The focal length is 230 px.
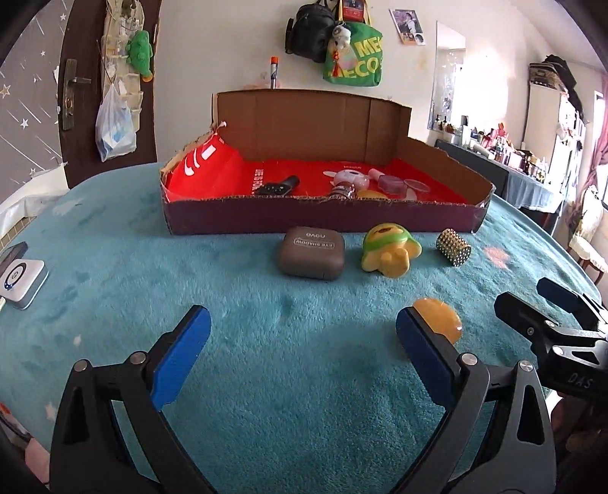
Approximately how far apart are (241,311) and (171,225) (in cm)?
11.1

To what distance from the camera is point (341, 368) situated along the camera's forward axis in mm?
108

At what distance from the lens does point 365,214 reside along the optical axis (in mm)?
202

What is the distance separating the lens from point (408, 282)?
16.8 centimetres

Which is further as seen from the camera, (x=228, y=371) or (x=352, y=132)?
(x=352, y=132)

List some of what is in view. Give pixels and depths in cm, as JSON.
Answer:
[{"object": "case", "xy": [311, 253], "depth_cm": 16.3}, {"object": "orange disc", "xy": [441, 315], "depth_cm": 11.8}, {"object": "box", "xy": [323, 219], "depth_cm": 20.2}, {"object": "toy", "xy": [390, 249], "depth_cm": 15.7}]

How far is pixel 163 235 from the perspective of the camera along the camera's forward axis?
0.650ft

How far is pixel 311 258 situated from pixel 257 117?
1.057 ft

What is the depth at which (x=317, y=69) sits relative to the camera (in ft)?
3.386

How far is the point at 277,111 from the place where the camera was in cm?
36.5

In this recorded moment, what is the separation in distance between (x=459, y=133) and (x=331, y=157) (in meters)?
1.437

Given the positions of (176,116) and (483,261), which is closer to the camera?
(483,261)

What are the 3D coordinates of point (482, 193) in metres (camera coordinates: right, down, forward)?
(0.224, -0.061, 0.222)

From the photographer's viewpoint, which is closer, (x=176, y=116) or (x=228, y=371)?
(x=228, y=371)

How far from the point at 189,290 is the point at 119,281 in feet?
0.216

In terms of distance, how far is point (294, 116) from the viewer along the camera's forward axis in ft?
1.228

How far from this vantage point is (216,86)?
3.321 feet

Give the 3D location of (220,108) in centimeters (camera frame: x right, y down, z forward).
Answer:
(-14.3, -23.7, 34.8)
